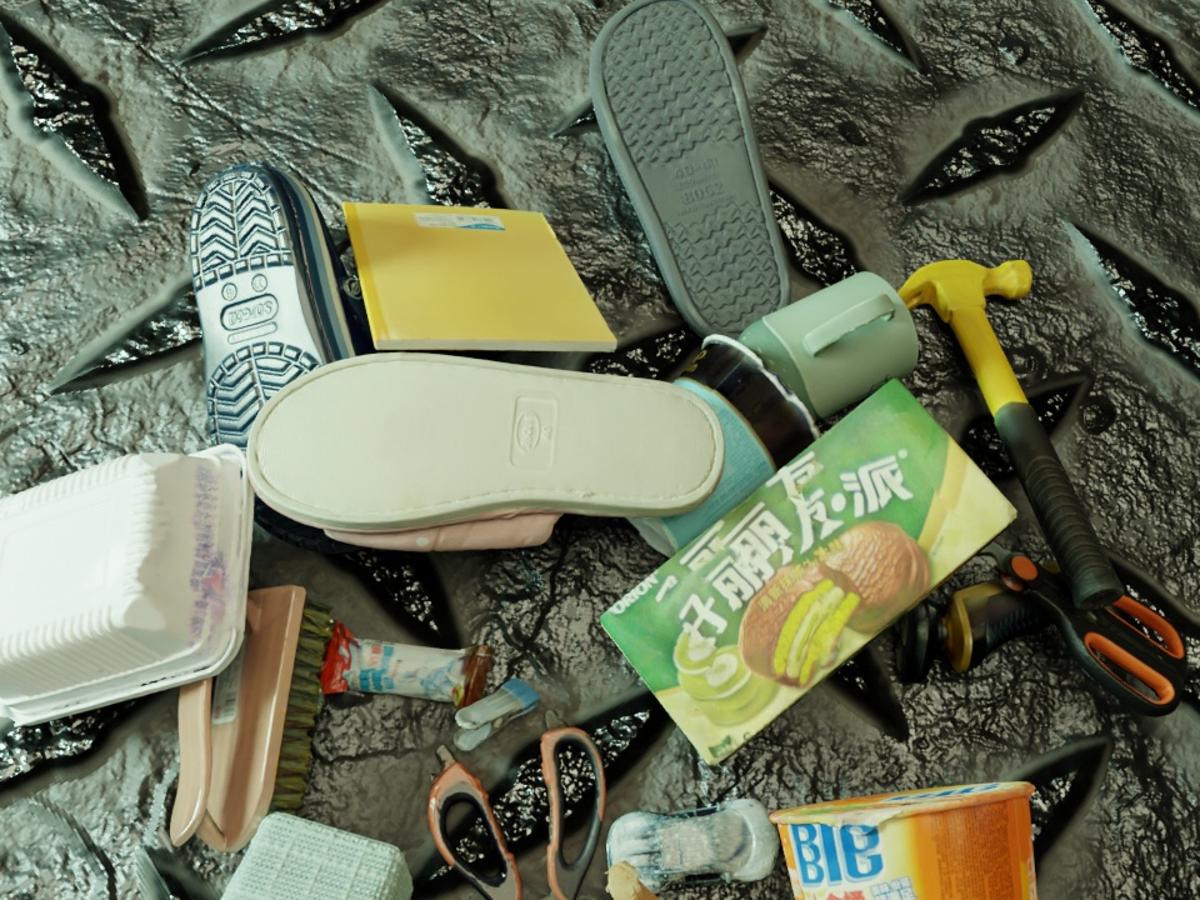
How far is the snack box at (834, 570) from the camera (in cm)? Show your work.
Edge pixels: (654, 696), (960, 447)
True size ≈ 24.3 cm
Apparent size = √((960 − 654)² + (696 − 447)²) = 395 px
Focal length ≈ 1150 px
Depth = focal length × true size ÷ apparent size = 1150 × 24.3 ÷ 395 = 70.7 cm
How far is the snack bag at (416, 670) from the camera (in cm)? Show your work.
Edge pixels: (323, 657), (485, 684)
True size ≈ 10.0 cm
Apparent size = √((485 − 323)² + (684 − 657)²) = 164 px
Depth = focal length × true size ÷ apparent size = 1150 × 10.0 ÷ 164 = 70.1 cm
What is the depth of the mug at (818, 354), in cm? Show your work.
Edge pixels: (775, 373), (908, 307)
True size ≈ 10.2 cm
Apparent size = √((908 − 775)² + (373 − 307)²) = 148 px
Depth = focal length × true size ÷ apparent size = 1150 × 10.2 ÷ 148 = 79.3 cm
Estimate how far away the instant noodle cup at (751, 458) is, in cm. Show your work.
Edge pixels: (630, 522), (779, 378)
True size ≈ 13.6 cm
Apparent size = √((779 − 630)² + (522 − 378)²) = 207 px
Depth = focal length × true size ÷ apparent size = 1150 × 13.6 ÷ 207 = 75.6 cm
